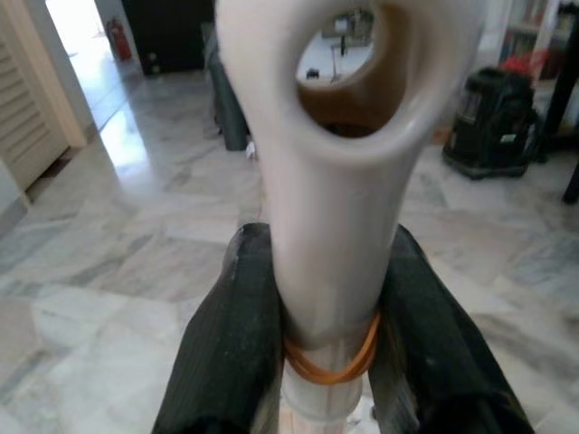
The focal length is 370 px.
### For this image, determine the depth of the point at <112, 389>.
90.8 centimeters

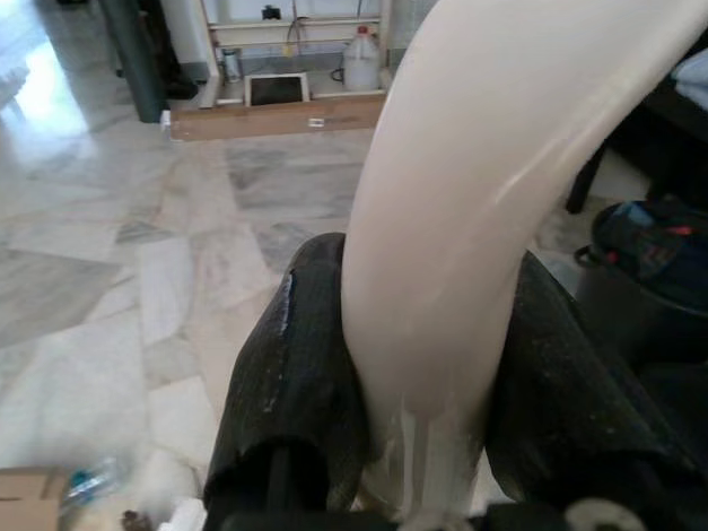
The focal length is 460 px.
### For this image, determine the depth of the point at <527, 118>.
8.0 centimeters

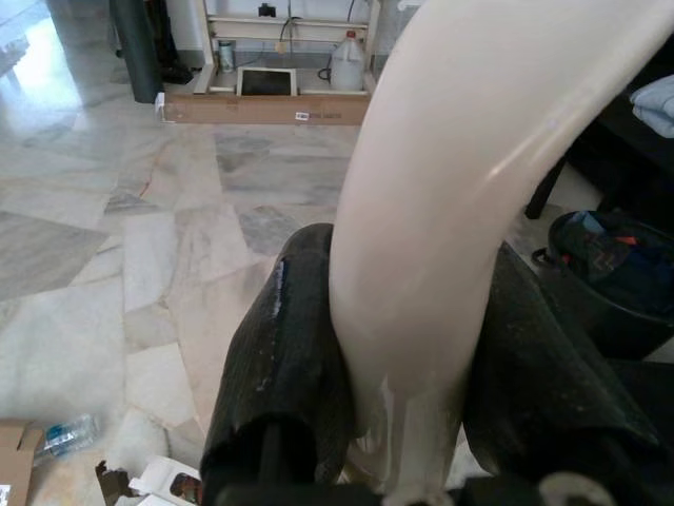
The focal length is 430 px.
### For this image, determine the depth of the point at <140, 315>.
93.9 centimeters

